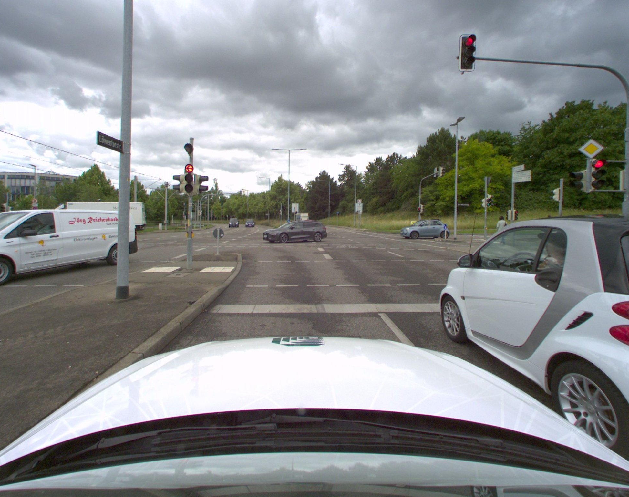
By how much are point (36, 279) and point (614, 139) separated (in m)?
60.3

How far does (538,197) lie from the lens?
155 feet

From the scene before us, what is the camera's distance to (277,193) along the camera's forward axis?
2494 inches

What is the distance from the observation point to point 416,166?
57.7 m

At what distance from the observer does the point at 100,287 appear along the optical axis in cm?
635

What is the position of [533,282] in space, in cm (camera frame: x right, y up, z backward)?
(177, -26, -272)

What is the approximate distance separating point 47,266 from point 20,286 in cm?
129

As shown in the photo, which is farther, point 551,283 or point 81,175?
point 81,175

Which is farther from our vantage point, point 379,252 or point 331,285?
point 379,252

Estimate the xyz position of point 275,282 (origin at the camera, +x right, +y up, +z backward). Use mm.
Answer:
(-961, -782, -7607)

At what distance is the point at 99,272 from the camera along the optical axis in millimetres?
9005

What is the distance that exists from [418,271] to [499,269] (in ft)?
20.3

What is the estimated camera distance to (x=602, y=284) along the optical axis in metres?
2.15

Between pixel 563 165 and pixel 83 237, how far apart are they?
2285 inches

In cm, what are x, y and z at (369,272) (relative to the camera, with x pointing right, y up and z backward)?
(152, -63, -913)

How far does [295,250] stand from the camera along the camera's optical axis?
14982 millimetres

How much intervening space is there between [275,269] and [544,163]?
176 ft

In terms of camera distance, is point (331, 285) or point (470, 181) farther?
point (470, 181)

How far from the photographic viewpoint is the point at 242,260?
11.5 m

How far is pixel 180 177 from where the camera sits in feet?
29.0

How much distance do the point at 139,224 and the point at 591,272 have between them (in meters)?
12.3

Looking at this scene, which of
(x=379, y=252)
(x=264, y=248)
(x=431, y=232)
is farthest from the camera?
(x=431, y=232)

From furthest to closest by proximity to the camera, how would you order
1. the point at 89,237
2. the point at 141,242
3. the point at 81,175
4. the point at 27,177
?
the point at 27,177 → the point at 81,175 → the point at 141,242 → the point at 89,237
